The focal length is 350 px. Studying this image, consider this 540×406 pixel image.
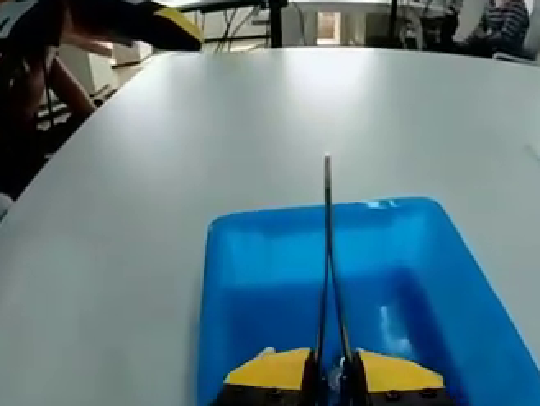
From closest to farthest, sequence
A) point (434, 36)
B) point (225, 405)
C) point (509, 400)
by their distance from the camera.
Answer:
point (225, 405) → point (509, 400) → point (434, 36)

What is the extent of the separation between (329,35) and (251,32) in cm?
97.3

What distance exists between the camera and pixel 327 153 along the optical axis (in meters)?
0.320

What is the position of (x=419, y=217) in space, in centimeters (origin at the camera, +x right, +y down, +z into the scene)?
(8.0, 0.8, 17.4)

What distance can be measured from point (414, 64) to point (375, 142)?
1.167 ft

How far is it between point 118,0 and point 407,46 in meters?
2.268

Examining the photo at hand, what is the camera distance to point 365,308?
18.1 centimetres

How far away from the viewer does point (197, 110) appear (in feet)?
1.416

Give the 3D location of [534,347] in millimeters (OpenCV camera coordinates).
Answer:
(143, 84, 140)

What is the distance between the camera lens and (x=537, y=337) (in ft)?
0.470

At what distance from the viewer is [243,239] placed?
17.5cm

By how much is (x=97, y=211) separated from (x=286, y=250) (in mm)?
186

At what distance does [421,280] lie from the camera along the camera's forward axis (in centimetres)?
18.0

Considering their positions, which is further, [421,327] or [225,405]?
[421,327]

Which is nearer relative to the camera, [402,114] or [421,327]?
[421,327]

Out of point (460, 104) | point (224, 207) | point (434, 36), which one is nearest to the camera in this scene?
point (224, 207)

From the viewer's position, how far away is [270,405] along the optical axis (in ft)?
0.249

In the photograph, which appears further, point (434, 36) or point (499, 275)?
point (434, 36)

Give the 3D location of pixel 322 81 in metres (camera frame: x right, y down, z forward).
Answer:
(0.075, -0.183, 0.495)

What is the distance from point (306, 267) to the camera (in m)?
0.190

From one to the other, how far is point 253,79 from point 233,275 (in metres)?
0.407

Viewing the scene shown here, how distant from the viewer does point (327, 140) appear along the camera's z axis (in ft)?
1.119

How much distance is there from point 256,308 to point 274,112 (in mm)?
276
